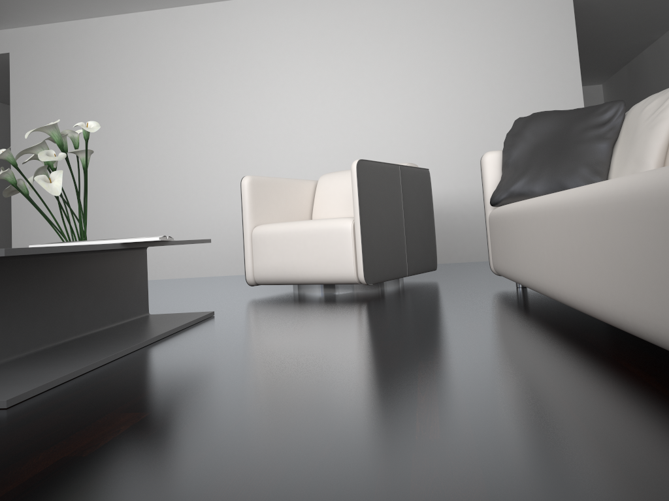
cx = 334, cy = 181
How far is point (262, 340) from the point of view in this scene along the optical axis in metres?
1.71

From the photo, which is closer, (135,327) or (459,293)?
(135,327)

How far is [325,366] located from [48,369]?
2.25ft

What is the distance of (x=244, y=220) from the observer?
3147mm

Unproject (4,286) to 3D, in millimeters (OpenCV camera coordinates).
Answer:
(-895, 283, 1558)

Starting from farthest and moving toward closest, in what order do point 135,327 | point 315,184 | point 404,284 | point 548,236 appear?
point 315,184 → point 404,284 → point 135,327 → point 548,236

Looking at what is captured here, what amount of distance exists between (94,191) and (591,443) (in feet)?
17.2

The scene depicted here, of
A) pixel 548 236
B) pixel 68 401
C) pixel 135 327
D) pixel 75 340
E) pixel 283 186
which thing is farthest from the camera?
pixel 283 186

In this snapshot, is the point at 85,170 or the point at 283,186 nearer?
the point at 85,170

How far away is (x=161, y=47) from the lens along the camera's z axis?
534cm

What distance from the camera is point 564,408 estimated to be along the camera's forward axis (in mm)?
920

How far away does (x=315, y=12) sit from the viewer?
514 centimetres

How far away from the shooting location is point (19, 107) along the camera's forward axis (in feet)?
18.1

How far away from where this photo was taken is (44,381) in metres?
1.27

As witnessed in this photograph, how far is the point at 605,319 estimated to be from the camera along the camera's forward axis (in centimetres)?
126

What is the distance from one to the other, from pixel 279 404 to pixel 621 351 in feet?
2.53

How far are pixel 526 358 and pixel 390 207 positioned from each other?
1750 millimetres

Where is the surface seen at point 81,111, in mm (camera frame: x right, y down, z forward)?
(-2376, -663, 5413)

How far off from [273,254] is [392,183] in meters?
0.73

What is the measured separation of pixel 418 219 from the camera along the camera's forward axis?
3267 mm

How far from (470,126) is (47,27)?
4103mm

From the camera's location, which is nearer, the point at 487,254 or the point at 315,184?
the point at 315,184

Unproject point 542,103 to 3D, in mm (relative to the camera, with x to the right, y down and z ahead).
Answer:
(1727, -650, 4773)
